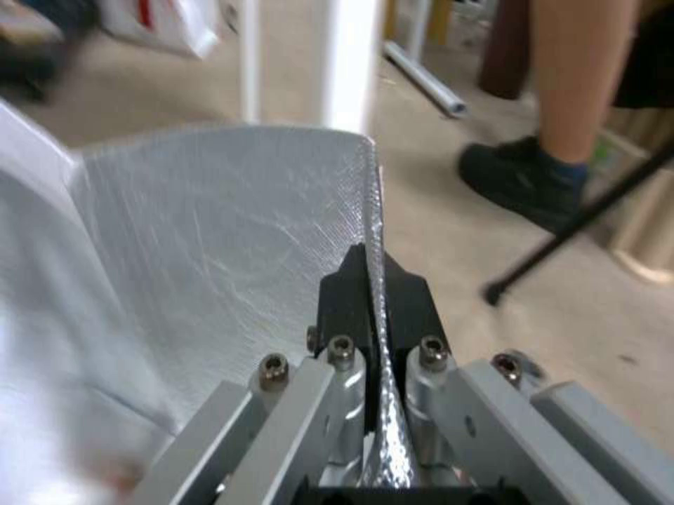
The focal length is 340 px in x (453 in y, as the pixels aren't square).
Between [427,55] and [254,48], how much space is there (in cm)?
102.2

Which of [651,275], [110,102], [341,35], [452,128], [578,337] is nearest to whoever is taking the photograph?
[341,35]

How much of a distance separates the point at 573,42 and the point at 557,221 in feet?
0.839

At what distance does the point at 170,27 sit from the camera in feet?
3.369

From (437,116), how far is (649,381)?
28.23 inches

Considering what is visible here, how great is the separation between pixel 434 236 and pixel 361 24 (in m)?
0.468

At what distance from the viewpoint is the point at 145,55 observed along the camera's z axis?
1.019 meters

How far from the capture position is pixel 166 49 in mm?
1064

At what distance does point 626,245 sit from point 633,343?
23.0 centimetres

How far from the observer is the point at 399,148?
0.837m

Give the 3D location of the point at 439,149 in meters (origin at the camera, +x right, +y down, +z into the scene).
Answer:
(0.255, -0.201, 0.866)

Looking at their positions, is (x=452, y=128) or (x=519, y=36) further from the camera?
(x=519, y=36)

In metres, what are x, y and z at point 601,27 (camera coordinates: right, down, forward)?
(0.413, -0.270, 0.532)

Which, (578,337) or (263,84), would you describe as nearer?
(578,337)

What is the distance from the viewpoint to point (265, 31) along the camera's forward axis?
1373 millimetres

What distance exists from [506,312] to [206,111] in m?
0.755

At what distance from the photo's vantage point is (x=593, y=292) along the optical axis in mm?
583

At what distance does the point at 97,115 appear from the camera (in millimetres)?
757

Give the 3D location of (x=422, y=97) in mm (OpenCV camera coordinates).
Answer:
(271, -385, 1107)

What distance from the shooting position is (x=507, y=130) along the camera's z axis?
3.429 feet

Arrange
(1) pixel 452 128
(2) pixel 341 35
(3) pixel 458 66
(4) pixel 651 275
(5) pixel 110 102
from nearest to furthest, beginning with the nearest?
(2) pixel 341 35
(4) pixel 651 275
(5) pixel 110 102
(1) pixel 452 128
(3) pixel 458 66

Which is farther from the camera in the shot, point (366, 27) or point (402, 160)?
point (402, 160)

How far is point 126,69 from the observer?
932mm
